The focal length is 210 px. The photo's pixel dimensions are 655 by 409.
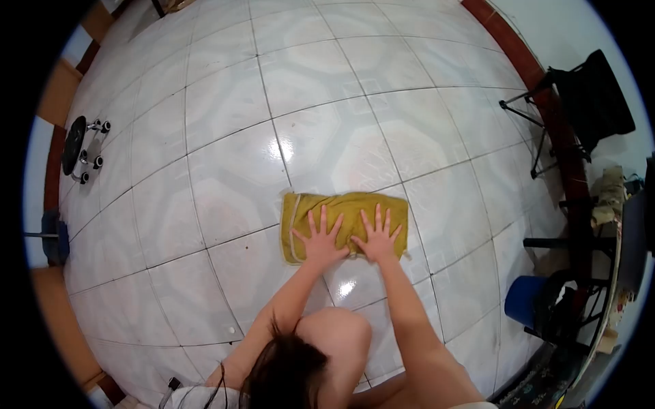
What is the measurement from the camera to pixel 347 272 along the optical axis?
55.9 cm

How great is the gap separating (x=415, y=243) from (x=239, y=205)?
508 millimetres

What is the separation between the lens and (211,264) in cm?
50.5

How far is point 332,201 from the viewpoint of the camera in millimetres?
551

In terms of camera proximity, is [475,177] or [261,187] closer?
[261,187]

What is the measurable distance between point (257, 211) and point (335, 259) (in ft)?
0.801

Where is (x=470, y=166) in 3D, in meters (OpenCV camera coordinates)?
(0.458, -0.136, 0.642)

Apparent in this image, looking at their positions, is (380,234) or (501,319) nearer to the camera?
(380,234)

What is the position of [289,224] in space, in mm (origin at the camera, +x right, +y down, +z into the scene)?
(-138, 51, 535)

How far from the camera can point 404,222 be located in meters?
0.577

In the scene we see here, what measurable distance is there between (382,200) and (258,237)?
1.159 feet

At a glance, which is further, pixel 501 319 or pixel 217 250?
pixel 501 319

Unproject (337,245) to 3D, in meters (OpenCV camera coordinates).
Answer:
(-0.014, 0.106, 0.536)

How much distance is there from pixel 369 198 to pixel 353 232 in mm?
103

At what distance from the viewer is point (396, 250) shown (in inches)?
22.00

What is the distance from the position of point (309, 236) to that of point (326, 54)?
0.624m

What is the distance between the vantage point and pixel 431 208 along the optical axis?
598 mm

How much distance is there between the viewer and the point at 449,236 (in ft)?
1.959

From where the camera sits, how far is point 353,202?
563 mm

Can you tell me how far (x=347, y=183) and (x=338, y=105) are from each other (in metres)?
0.250

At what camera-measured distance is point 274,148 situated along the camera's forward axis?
0.556 m
